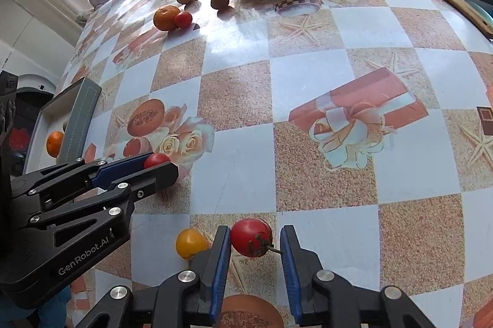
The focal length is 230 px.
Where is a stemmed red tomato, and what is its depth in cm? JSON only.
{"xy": [249, 238], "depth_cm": 11.5}
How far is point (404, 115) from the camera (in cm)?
13.3
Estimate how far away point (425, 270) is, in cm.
10.6
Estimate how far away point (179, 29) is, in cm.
23.6
